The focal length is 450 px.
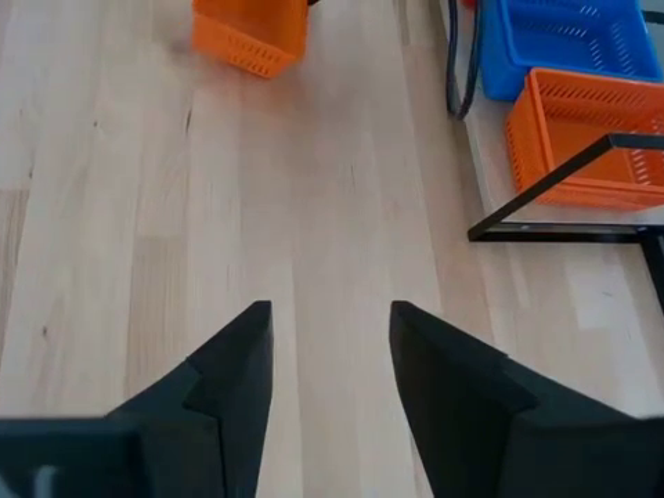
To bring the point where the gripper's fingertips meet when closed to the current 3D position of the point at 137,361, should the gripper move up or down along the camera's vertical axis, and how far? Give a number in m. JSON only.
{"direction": "down", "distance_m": 0.076}

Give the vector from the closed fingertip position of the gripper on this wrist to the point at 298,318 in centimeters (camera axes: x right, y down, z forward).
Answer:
(-3.1, 4.5, 29.4)

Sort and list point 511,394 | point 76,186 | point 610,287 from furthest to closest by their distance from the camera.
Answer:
point 610,287, point 76,186, point 511,394

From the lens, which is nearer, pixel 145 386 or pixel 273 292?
pixel 145 386

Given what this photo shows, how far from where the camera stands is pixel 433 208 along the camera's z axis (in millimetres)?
474

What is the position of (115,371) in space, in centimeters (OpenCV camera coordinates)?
(-17.8, 10.1, 35.3)

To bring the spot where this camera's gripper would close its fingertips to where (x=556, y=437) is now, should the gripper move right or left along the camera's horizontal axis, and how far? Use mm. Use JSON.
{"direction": "right", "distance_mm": 25}

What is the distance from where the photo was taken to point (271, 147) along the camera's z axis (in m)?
0.45

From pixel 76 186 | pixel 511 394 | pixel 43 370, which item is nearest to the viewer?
pixel 511 394

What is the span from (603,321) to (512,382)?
483 millimetres

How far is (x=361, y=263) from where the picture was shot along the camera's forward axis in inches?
17.14

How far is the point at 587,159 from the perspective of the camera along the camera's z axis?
0.33 meters

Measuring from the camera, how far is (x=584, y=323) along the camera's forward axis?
0.47m

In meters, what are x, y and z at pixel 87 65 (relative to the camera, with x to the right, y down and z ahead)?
(-0.253, -0.190, 0.439)

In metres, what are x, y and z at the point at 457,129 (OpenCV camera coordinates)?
(0.138, -0.134, 0.515)

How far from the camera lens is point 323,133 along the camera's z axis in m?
0.47

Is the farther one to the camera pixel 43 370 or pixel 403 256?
pixel 403 256

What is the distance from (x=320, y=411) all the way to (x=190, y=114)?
315 millimetres

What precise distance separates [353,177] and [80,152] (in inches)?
10.58

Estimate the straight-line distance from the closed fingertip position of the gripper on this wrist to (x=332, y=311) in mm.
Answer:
306

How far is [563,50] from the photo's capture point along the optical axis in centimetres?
51.0

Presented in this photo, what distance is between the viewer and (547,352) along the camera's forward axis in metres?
0.45

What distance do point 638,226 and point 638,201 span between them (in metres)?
0.07

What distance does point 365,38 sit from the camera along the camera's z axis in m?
0.53

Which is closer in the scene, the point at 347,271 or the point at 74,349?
the point at 74,349

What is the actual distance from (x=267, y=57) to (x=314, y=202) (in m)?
0.15

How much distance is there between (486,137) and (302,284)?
0.24m
